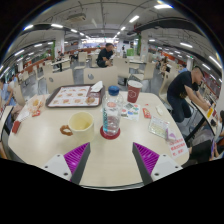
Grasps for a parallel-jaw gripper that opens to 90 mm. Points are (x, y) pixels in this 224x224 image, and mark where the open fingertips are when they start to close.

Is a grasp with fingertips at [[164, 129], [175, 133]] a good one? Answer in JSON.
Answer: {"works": true}

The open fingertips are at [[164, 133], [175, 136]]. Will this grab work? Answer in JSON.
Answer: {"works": true}

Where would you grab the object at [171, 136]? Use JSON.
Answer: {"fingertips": [[164, 139], [176, 143]]}

